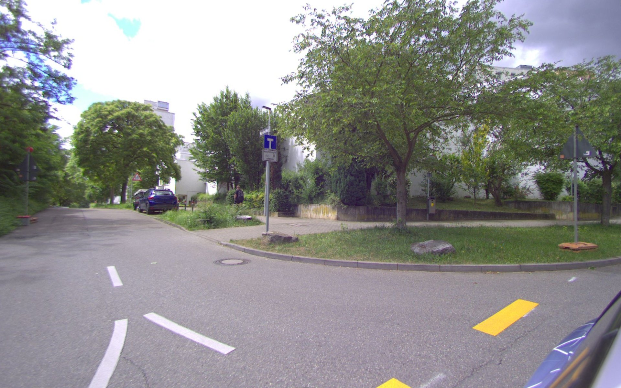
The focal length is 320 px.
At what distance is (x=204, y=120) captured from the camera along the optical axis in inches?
1156

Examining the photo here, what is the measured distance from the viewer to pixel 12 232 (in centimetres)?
1053

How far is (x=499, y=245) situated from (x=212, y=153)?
87.6ft

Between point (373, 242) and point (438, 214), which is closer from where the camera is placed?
point (373, 242)

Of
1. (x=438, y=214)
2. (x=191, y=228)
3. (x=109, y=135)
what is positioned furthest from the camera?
(x=109, y=135)

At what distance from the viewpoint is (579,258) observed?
6.61 meters

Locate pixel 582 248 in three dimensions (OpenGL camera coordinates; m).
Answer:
(6.40, -1.29, -7.43)

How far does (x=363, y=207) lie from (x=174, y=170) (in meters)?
28.9

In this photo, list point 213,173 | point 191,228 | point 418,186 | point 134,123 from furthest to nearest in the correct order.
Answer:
1. point 134,123
2. point 213,173
3. point 418,186
4. point 191,228

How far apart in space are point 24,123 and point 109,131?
26.2 m

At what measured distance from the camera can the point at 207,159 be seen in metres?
26.6

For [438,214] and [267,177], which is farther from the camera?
[267,177]

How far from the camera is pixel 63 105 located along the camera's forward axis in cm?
1514

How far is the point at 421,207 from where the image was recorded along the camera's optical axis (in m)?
17.1

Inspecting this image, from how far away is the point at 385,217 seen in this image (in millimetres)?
16274

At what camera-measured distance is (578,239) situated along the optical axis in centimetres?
914

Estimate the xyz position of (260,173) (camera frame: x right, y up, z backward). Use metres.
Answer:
(-3.43, 1.20, -23.97)

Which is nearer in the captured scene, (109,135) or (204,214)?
(204,214)

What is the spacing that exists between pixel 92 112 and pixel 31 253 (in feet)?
98.7

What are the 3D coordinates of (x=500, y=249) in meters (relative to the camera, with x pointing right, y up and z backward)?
(4.46, -1.31, -7.38)

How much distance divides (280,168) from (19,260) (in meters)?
16.8

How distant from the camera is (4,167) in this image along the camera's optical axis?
16106mm

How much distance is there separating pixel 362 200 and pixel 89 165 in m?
29.0
